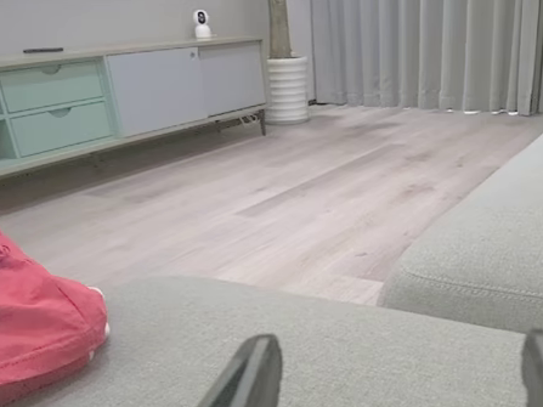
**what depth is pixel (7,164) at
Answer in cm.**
235.5 cm.

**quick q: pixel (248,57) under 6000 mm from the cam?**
Yes.

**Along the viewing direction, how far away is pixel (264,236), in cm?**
186.3 cm.

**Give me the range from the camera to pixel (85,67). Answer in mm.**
2576 mm.

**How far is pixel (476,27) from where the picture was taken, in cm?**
374.0 cm.

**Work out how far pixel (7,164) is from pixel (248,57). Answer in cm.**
141.3 cm.

